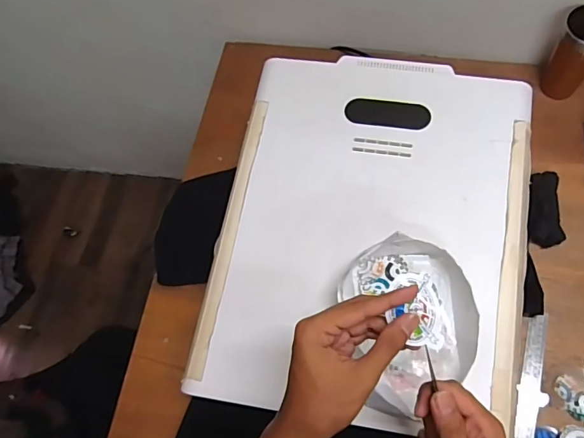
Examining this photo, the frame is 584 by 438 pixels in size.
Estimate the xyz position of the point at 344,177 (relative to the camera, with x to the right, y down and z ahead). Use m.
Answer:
(0.074, -0.057, 0.617)

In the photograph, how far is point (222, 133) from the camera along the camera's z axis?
2.920ft

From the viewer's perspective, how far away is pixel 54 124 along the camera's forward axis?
1849 millimetres

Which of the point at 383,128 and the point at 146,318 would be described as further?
the point at 146,318

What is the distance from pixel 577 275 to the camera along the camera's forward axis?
67.3 cm

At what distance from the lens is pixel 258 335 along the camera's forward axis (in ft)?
1.806

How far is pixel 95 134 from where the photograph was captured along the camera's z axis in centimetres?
187.1

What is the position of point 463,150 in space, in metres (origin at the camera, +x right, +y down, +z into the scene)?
(0.238, -0.095, 0.601)

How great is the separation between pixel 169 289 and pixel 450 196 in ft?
1.575

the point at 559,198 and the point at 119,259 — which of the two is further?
the point at 119,259

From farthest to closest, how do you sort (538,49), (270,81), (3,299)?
(3,299)
(538,49)
(270,81)

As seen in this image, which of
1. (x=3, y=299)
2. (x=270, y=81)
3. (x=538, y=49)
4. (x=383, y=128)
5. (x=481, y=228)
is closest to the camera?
(x=481, y=228)

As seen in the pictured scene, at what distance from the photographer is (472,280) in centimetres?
53.3

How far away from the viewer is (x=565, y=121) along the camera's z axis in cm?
78.5

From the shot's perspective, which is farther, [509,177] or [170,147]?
[170,147]

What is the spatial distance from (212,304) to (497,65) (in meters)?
0.699

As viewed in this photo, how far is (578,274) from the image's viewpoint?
672mm

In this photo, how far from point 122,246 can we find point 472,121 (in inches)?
57.93

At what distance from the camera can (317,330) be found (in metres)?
0.337

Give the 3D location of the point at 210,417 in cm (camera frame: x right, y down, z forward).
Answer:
(-11.7, 28.7, 63.5)

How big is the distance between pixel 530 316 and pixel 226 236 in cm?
48.5

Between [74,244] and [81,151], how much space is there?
0.383 m

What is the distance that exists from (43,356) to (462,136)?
5.095ft
